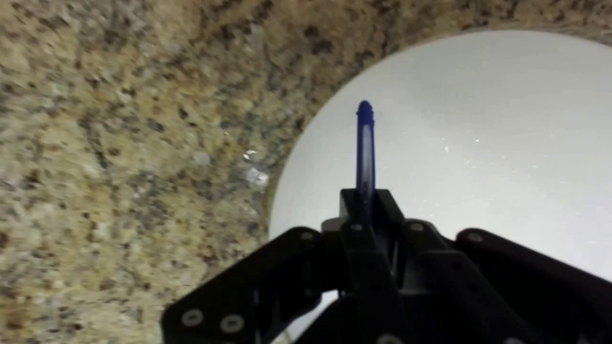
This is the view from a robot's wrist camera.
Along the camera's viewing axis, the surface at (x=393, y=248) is 0.136 metres out.
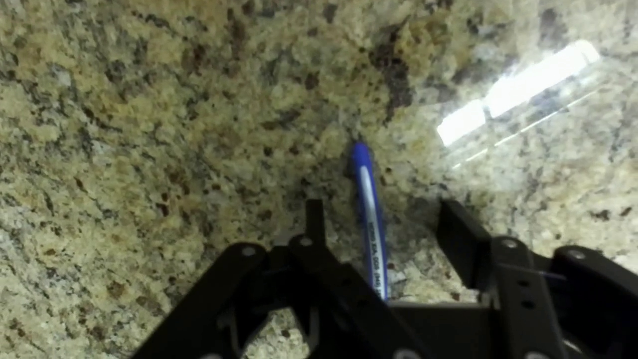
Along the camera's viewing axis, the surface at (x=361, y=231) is 0.176 metres out.
